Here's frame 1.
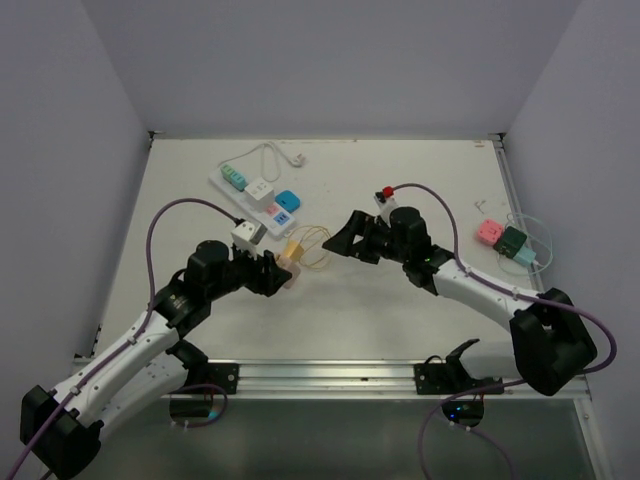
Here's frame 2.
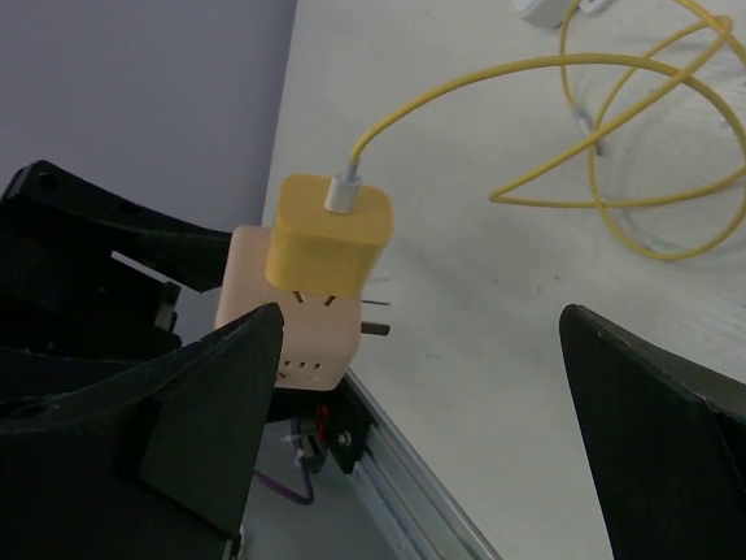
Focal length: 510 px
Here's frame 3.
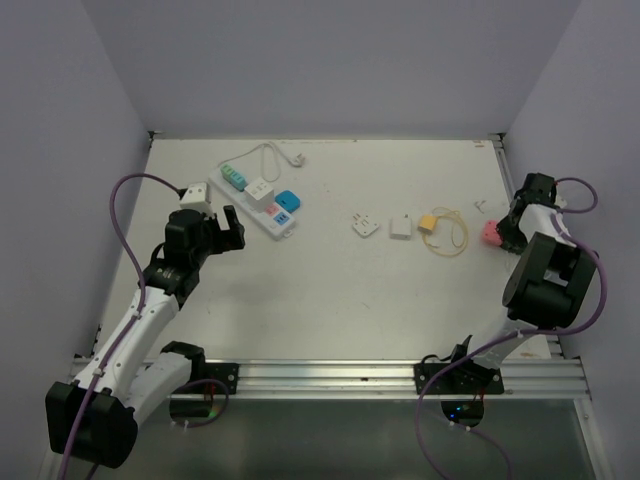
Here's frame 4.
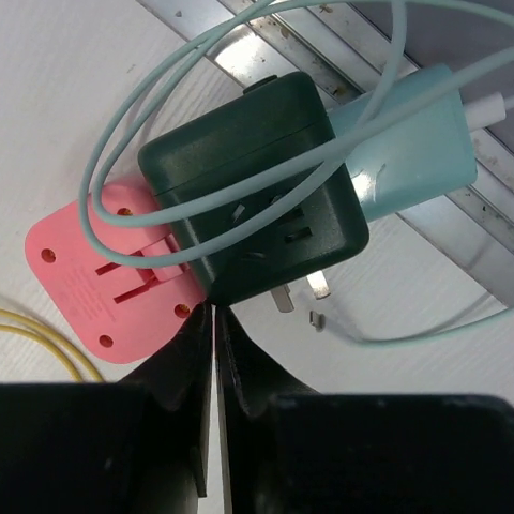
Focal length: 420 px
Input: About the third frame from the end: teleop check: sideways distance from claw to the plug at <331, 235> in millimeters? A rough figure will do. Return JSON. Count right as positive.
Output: {"right_mm": -32}
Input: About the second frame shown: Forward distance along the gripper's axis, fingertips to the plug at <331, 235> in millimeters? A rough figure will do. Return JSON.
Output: {"result_mm": 40}
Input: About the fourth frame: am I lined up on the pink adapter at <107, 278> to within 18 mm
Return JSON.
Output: {"result": false}
